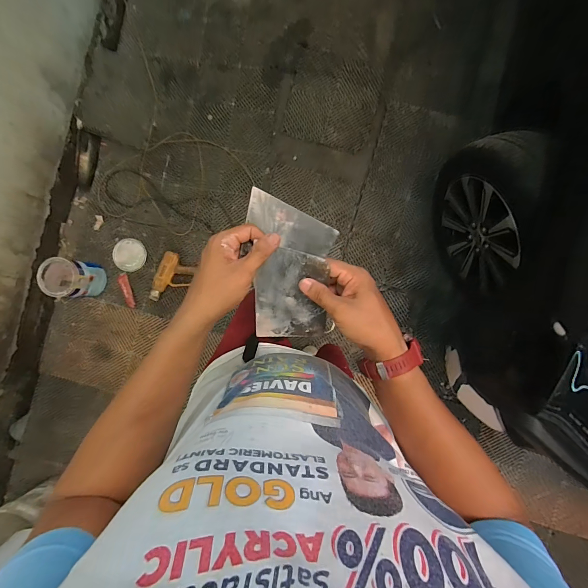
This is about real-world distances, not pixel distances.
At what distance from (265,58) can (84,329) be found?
1.53 m

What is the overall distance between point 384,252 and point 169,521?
1.39m

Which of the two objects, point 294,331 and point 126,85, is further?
point 126,85

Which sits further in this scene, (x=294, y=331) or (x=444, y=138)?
(x=444, y=138)

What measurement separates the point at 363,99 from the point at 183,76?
33.85 inches

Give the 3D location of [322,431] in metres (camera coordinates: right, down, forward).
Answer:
(0.030, 0.143, 0.330)

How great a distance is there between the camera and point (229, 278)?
37.3 centimetres

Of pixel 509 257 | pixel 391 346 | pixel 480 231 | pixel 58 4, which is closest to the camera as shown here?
pixel 391 346

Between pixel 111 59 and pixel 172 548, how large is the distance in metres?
2.00

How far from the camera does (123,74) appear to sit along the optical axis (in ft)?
4.98

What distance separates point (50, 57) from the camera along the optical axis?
132.7 cm

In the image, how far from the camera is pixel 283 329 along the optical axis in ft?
1.49

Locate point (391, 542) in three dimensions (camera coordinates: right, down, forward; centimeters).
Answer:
(6.6, 16.8, 21.3)

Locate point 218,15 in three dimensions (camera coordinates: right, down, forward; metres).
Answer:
(-0.355, -1.307, 1.484)

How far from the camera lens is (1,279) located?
141.1cm

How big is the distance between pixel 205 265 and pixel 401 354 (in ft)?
0.84

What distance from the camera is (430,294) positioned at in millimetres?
1449

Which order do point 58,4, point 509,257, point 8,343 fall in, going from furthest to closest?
point 8,343
point 58,4
point 509,257

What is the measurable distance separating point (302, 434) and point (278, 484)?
74 mm

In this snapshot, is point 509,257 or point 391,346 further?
point 509,257

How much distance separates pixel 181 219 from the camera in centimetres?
148.1

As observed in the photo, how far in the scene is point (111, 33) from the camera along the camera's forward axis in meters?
1.50

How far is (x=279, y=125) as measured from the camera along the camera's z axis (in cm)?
150.1
